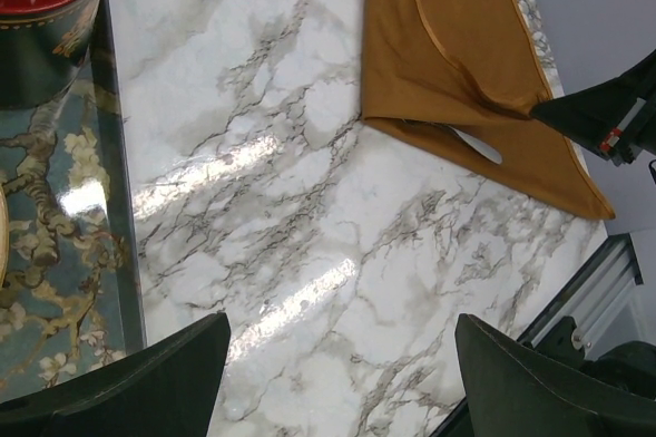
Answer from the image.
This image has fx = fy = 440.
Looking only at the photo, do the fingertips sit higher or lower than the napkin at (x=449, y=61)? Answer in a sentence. The fingertips are lower in the photo.
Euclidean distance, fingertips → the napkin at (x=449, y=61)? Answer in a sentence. The straight-line distance between the gripper tips and the napkin at (x=449, y=61) is 42.2 centimetres.
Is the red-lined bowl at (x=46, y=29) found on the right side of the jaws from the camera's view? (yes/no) no
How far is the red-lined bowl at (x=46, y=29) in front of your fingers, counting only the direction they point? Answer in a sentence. For the fingertips to be even with the red-lined bowl at (x=46, y=29), the arm must advance 12.0 centimetres.
